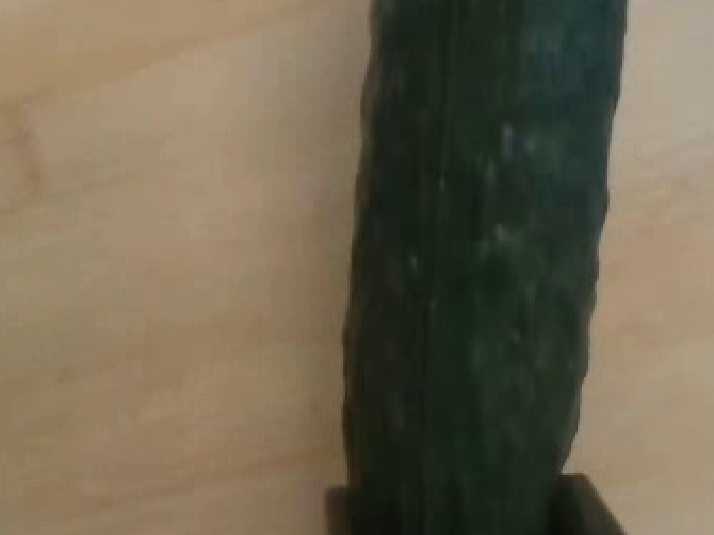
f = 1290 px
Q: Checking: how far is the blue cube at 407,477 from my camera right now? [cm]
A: No blue cube in view, so I can't say.
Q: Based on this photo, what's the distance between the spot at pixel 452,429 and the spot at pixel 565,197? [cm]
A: 3.3 cm
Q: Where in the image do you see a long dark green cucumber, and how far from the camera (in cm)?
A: 484,216, 16.8 cm
